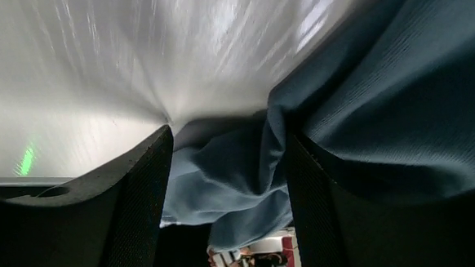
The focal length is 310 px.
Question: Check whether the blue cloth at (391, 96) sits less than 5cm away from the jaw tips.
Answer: No.

